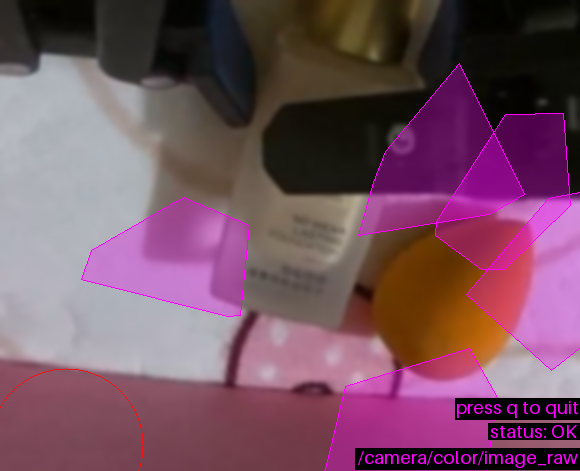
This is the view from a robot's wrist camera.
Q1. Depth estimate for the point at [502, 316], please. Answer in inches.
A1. 6.9 inches

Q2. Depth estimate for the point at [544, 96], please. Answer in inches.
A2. 2.7 inches

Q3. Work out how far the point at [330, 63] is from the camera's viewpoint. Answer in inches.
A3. 4.8 inches

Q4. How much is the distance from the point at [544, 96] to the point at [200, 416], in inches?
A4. 5.4 inches

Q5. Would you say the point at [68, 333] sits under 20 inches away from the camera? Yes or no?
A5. Yes

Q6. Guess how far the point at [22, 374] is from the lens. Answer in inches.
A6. 6.6 inches

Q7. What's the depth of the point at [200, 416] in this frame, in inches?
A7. 6.9 inches

